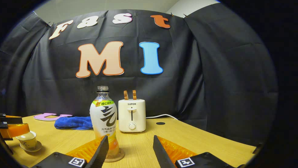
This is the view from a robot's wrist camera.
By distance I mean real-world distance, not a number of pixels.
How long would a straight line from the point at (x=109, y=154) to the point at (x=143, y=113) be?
27.0 cm

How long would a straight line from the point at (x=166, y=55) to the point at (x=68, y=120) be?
87.4 cm

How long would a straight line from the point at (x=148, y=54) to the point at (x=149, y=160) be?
76.7 cm

